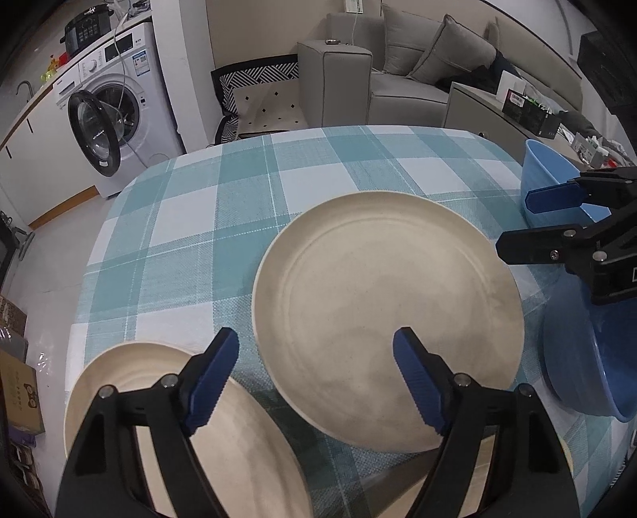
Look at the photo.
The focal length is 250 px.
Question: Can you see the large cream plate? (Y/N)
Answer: Y

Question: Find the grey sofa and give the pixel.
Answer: (x=398, y=80)

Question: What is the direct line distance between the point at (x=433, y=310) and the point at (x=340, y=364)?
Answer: My estimate is 0.076 metres.

